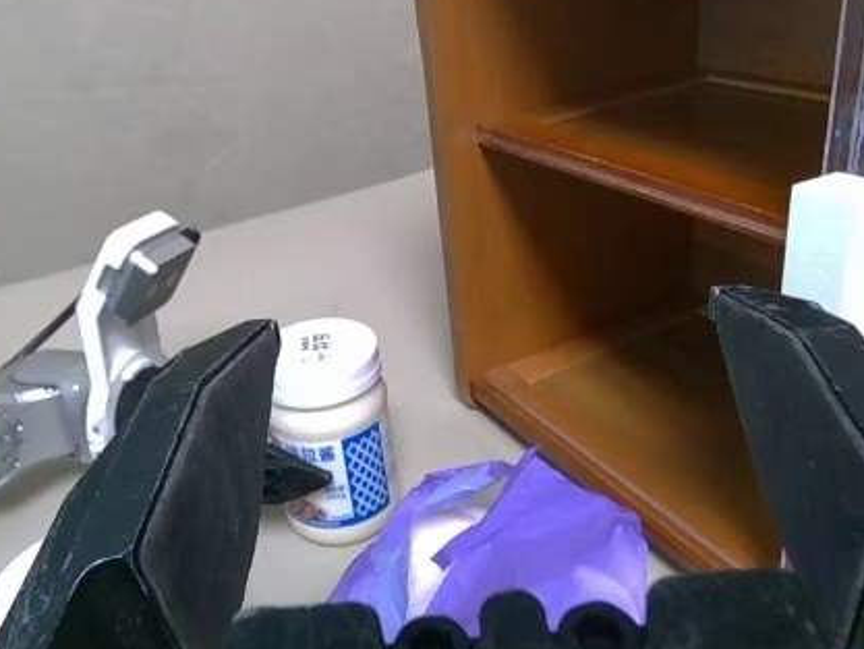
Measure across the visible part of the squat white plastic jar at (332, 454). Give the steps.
Physical size ≈ 10.1 cm
Endpoints: (319, 320), (341, 543)
Size in pixels = √((341 − 319)² + (543 − 320)²) = 224 px
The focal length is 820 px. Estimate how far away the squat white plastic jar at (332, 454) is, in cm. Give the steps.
Depth = focal length × physical size ÷ size in pixels = 820 × 10.1 ÷ 224 = 37.0 cm
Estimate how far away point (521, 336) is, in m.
0.438
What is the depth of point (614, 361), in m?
0.442
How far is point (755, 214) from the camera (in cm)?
25.1
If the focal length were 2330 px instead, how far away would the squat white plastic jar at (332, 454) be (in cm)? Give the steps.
Depth = focal length × physical size ÷ size in pixels = 2330 × 10.1 ÷ 224 = 105.1 cm
